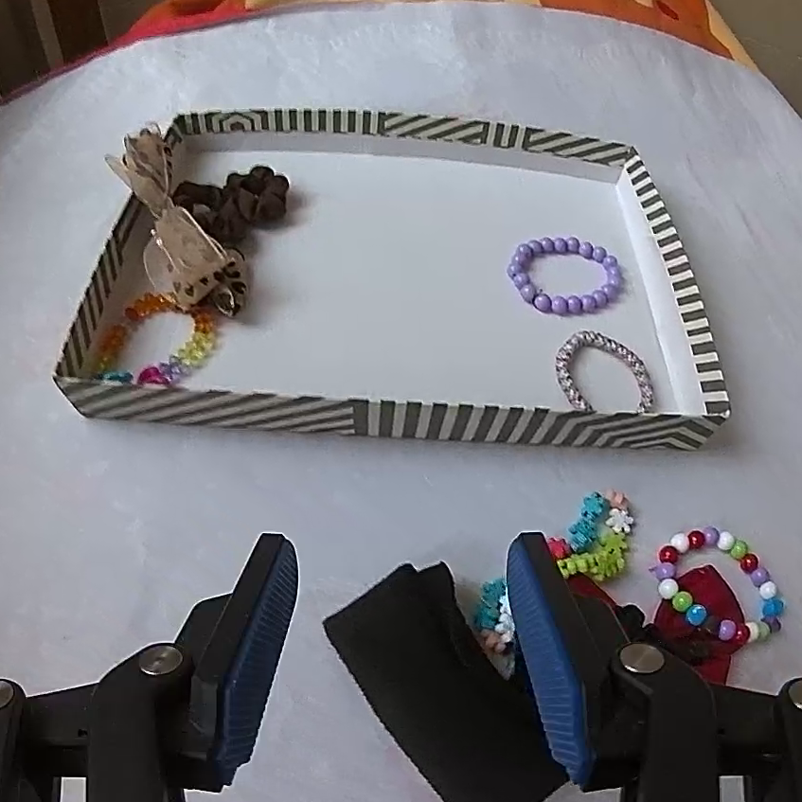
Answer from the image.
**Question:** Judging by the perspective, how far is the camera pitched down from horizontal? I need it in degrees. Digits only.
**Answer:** 59

